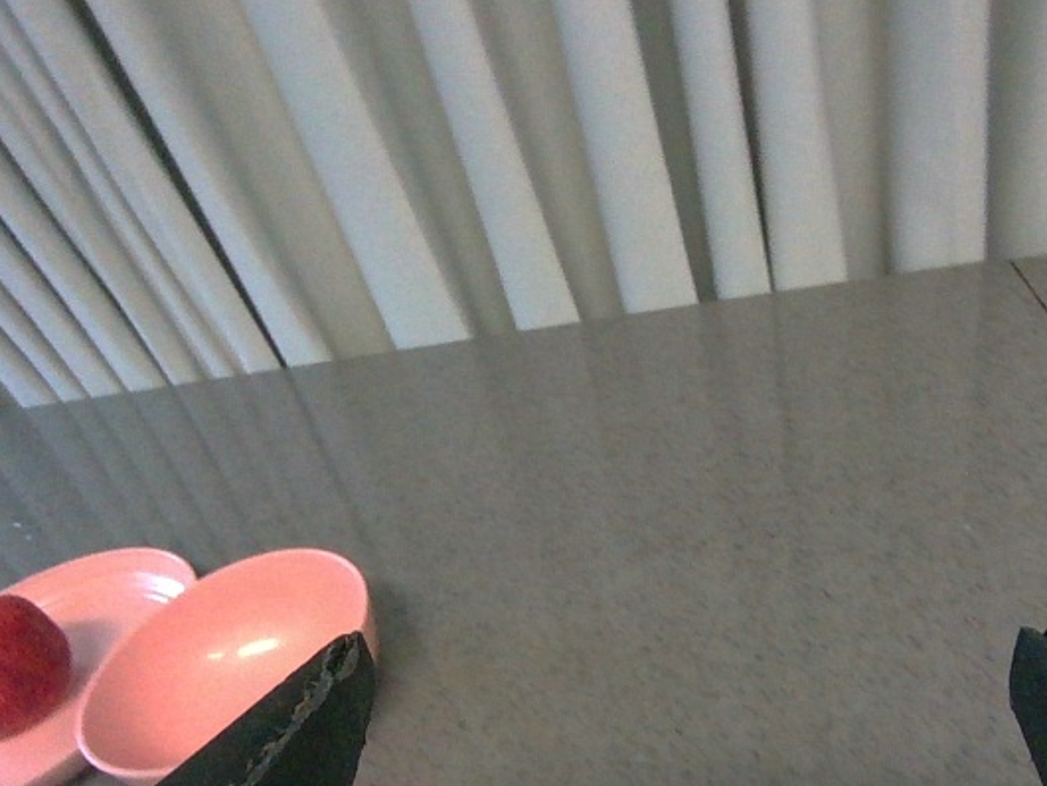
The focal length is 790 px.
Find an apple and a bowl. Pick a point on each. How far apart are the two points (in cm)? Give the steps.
Apple: pixel (20, 652), depth: about 40.8 cm
Bowl: pixel (253, 621), depth: about 42.2 cm
Offset in the image plane: about 11.8 cm
Depth offset = 42.2 - 40.8 = 1.4 cm
Total distance = sqrt(offset in the image plane^2 + depth offset^2) = sqrt(11.8^2 + 1.4^2) = 11.9 cm
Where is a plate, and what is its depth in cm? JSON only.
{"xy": [103, 593], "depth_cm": 50.8}
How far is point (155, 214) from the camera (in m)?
0.677
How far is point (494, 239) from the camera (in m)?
0.676
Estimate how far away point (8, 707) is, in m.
0.406
